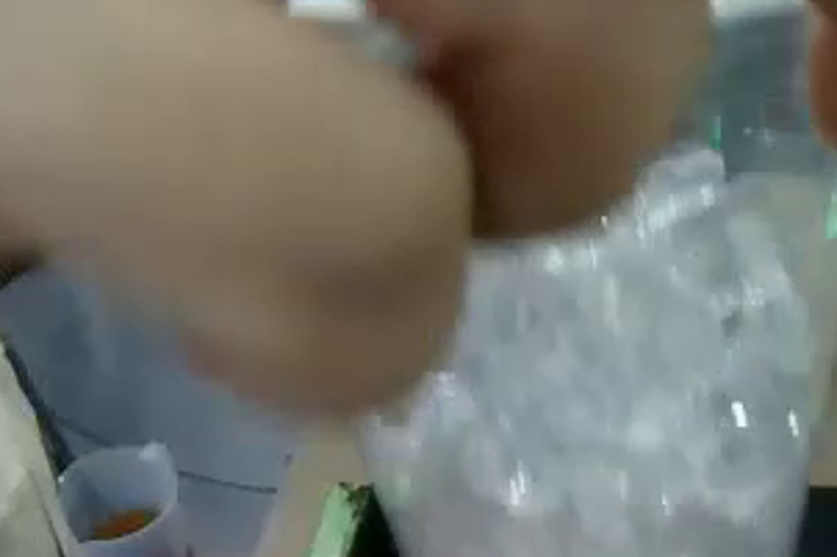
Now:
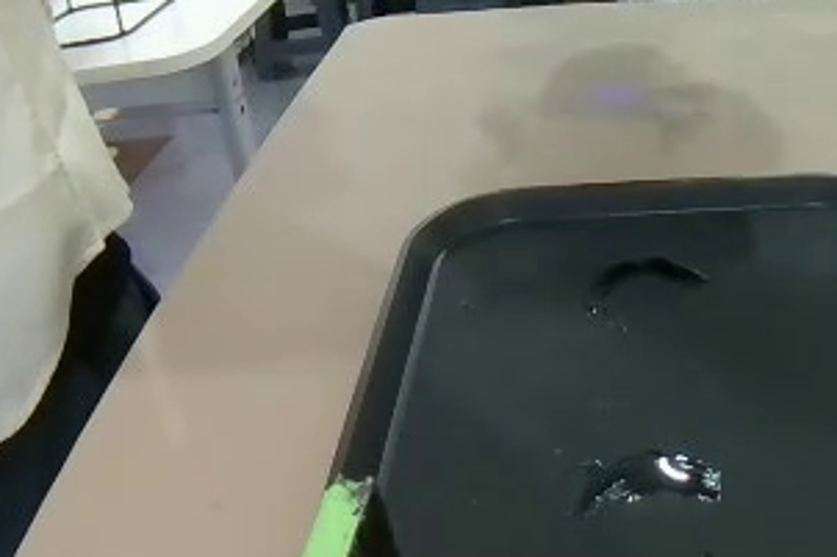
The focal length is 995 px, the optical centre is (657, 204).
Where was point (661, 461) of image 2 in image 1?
out of view
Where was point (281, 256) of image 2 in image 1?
hidden
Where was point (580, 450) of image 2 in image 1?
out of view
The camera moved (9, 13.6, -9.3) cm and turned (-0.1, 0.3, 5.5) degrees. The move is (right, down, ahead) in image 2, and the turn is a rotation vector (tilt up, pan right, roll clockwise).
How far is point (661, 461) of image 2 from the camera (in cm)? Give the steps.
Same point in image 1: out of view, so can't triangulate
Depth ≈ 37.0 cm
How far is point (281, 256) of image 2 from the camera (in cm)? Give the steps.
Same point in image 1: hidden, so can't triangulate
Depth ≈ 50.8 cm
